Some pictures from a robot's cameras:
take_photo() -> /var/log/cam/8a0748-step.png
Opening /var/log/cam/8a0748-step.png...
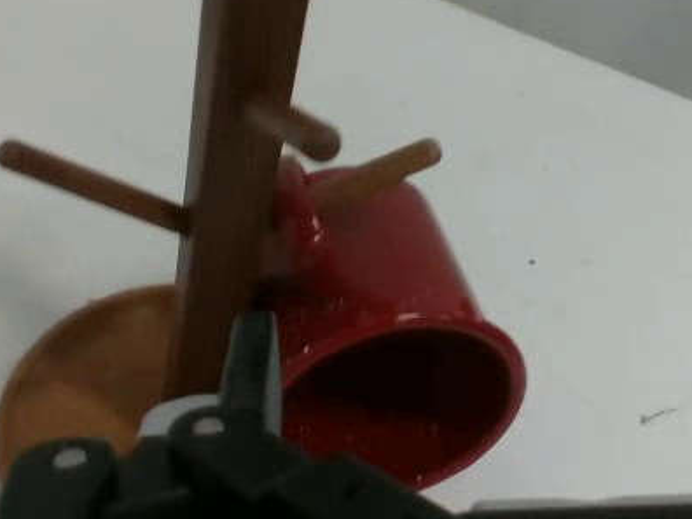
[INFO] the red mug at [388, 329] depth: 33.0 cm
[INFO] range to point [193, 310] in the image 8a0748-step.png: 34.7 cm
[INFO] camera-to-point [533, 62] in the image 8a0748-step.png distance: 67.3 cm
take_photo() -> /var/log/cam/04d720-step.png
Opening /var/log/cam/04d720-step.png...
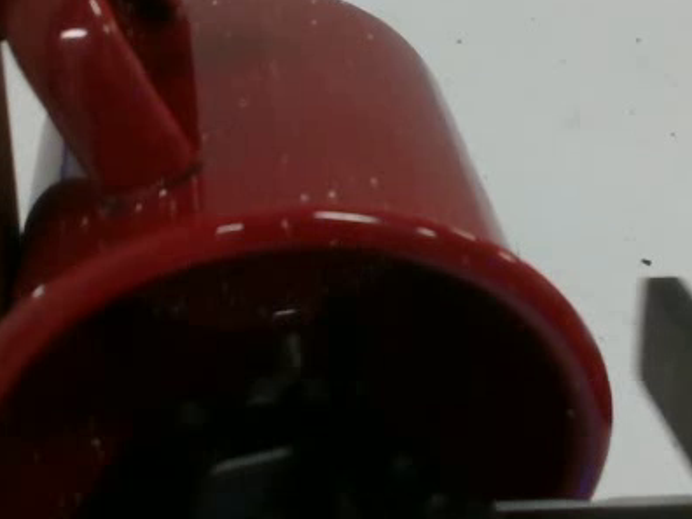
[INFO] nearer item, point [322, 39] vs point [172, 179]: point [172, 179]
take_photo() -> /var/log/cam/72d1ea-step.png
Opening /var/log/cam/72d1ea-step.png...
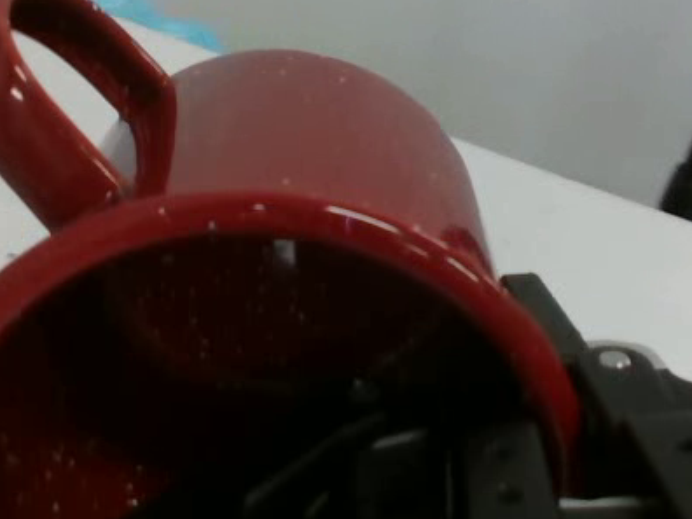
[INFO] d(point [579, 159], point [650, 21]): 15.8 cm
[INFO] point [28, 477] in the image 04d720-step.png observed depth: 17.8 cm
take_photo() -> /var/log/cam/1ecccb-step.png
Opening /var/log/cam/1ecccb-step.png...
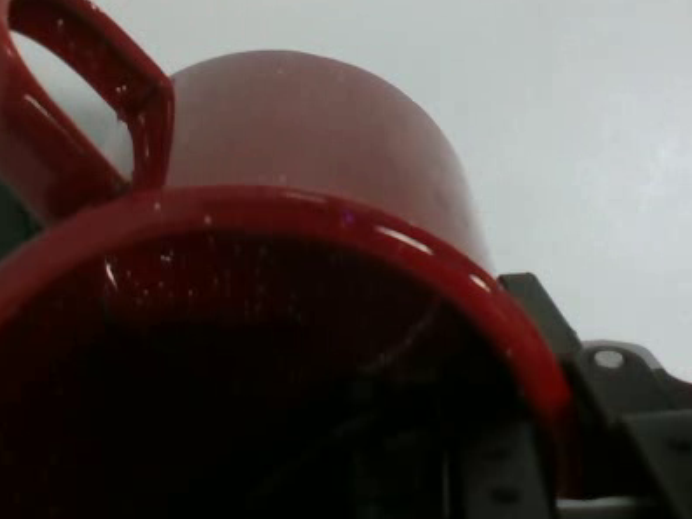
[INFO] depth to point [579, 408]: 14.5 cm
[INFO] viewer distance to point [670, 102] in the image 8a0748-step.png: 67.5 cm
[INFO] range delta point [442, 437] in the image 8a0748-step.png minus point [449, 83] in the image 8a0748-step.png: -23.8 cm
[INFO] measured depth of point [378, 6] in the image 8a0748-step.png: 68.2 cm
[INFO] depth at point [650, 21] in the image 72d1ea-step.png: 89.9 cm
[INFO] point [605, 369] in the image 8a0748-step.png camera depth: 51.5 cm
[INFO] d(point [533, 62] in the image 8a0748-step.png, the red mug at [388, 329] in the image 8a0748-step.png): 38.9 cm
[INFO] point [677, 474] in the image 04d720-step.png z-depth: 28.7 cm
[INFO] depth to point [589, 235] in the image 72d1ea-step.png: 52.5 cm
